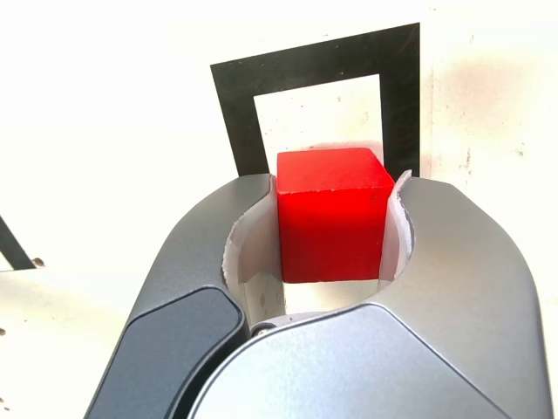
Is the point at (533, 241) nearer to the point the photo was taken from than the point at (179, 338)? (Y/N) Answer: N.
Does the point at (35, 101) sit beyond the 8cm mark from the camera? (Y/N) Answer: Y.
Distance between the point at (116, 153) and the point at (179, 338) please Answer: 16.0cm.
